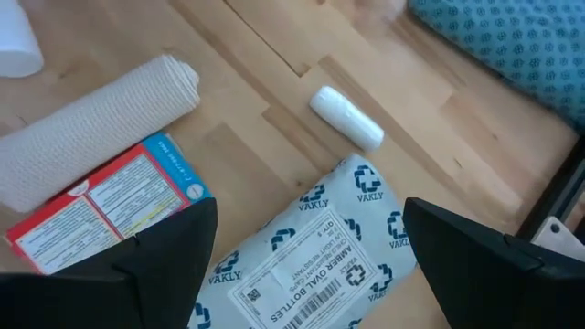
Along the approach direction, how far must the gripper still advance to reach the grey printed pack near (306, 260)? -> 0.088 metres
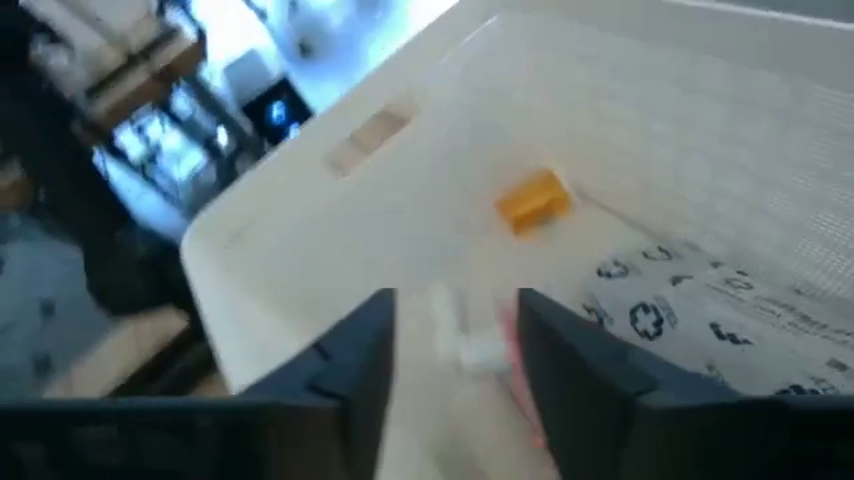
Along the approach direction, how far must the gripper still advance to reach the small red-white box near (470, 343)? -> 0.218 metres
